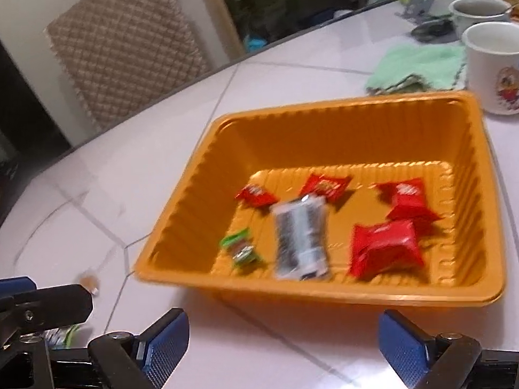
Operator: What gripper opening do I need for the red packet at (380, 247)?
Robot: ~35 mm
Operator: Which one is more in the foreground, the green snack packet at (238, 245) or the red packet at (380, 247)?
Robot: The red packet
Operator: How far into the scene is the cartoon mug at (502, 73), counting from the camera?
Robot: ~338 mm
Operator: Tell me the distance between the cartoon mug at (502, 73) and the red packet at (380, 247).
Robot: ~228 mm
